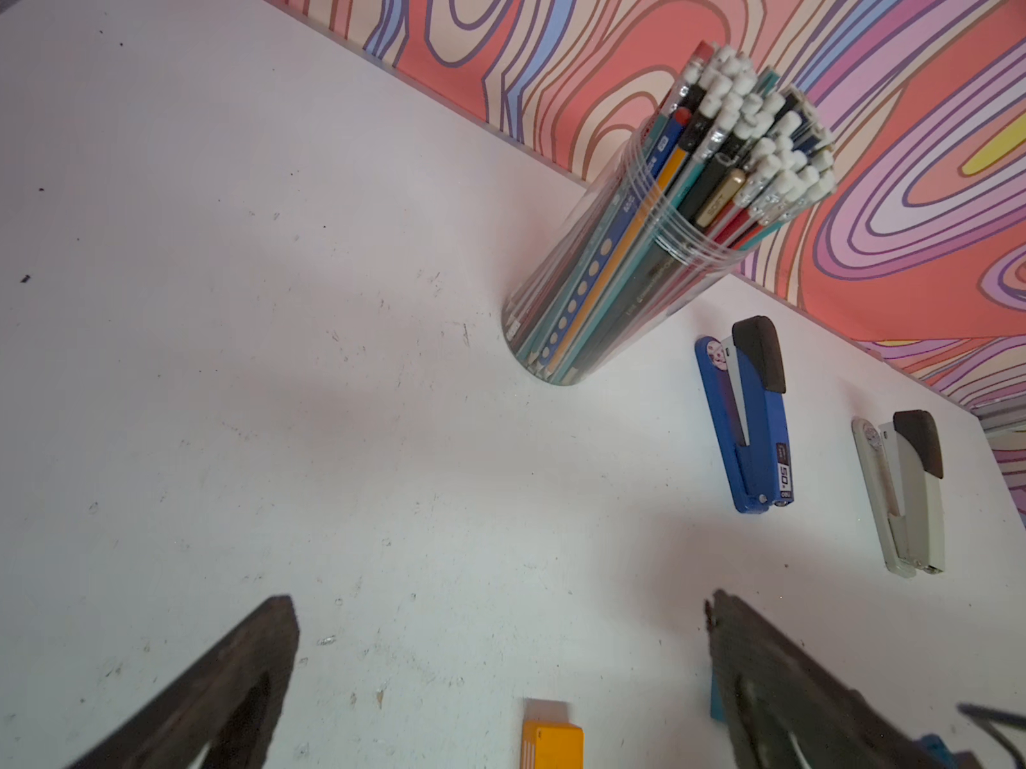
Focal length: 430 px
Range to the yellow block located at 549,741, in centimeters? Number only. 21.1
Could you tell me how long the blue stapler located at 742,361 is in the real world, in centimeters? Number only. 13.9
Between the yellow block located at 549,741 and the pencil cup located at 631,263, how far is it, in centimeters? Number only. 22.5
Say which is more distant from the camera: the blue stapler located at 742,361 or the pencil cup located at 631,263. blue stapler
